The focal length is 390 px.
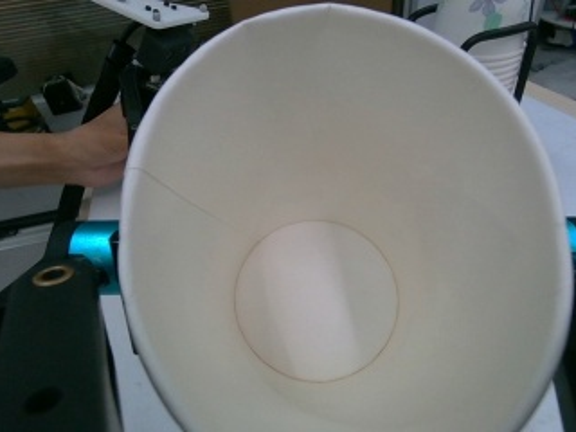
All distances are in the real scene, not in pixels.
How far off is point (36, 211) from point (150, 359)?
1756 millimetres

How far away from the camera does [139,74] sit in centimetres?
30.5

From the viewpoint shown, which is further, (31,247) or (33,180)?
(31,247)

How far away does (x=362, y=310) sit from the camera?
0.113 metres

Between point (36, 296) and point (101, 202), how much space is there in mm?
347

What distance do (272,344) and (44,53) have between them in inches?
100.02

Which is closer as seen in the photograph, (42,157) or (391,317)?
(391,317)

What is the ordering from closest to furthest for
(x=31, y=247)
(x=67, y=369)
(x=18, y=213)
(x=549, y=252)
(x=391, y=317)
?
(x=67, y=369), (x=549, y=252), (x=391, y=317), (x=31, y=247), (x=18, y=213)

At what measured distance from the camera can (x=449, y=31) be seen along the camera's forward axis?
0.284 m

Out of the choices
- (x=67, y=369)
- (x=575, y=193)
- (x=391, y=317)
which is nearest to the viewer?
(x=67, y=369)

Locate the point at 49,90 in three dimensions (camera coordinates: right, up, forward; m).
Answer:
(-1.217, 0.640, 1.972)

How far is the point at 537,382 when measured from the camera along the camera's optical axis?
0.202 feet

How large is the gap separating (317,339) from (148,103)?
0.856 ft

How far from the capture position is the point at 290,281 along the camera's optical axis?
4.62 inches

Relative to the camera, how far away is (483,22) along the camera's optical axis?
271mm

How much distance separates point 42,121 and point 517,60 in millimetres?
2168

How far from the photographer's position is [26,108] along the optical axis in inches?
73.23

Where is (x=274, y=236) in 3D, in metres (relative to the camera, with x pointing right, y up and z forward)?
(-0.004, -0.007, 0.125)

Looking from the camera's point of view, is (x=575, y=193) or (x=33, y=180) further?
(x=33, y=180)

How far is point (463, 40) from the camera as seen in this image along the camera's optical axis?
28.1 centimetres

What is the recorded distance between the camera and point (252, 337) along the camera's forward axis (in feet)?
0.355

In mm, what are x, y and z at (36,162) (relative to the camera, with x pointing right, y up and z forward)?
(-217, 46, 333)

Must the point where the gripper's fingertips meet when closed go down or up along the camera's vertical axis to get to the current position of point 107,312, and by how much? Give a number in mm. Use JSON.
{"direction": "down", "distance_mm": 61}

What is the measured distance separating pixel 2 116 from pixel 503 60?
2148 millimetres

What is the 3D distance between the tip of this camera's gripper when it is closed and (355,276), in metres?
0.018

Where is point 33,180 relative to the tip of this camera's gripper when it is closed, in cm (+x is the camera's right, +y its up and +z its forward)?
(-23.6, 3.8, 23.4)

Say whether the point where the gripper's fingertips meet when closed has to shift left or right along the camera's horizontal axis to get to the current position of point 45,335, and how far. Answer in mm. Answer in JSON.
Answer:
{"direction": "left", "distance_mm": 42}
